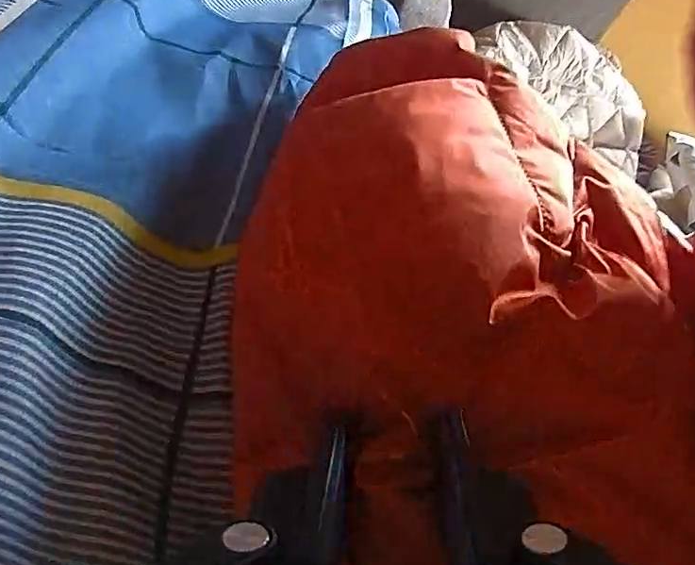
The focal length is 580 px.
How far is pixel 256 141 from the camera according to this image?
21.5 cm

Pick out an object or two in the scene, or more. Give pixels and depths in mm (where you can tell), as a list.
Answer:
- grey quilted garment [565, 81]: 844 mm
- orange puffer jacket [463, 242]

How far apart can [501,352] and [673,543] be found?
0.06 meters

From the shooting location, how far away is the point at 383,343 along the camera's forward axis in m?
0.12

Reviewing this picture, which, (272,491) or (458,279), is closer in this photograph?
(272,491)

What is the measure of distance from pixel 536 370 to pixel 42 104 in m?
0.17

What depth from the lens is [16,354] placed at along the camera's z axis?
12.3cm

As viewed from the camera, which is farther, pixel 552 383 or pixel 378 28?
pixel 378 28

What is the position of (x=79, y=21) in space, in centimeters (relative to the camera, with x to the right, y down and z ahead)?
(-10.9, -10.4, 19.9)

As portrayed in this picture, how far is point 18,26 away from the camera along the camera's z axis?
0.595 ft

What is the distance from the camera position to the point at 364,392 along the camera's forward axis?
11.7cm

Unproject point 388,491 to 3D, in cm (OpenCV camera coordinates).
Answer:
(0.7, 4.0, 10.7)

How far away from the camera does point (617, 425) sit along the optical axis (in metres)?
0.11

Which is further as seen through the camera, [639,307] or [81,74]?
[81,74]

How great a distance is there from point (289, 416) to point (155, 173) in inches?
3.95

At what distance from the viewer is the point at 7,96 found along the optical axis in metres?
0.16

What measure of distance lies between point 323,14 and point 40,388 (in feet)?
0.87

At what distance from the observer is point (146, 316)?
15.1 centimetres
